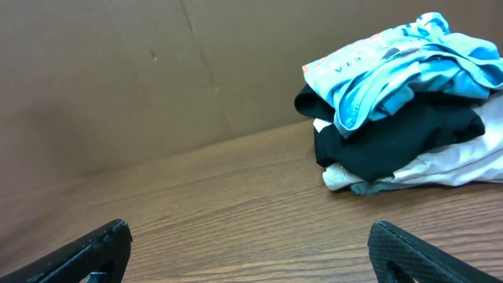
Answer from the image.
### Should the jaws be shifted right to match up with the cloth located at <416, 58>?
yep

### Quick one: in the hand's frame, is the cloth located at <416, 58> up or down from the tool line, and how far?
35 millimetres up

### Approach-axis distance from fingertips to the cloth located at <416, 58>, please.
240 millimetres

